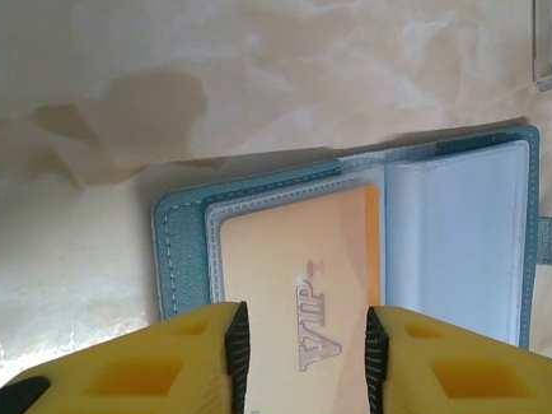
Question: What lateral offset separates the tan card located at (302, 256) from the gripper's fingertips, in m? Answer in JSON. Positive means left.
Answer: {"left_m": 0.002}

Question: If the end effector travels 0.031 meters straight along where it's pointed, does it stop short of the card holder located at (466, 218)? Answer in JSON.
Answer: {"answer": true}

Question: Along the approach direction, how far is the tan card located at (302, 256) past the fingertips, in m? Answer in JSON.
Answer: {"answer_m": 0.044}

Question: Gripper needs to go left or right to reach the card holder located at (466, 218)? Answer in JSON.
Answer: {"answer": "right"}

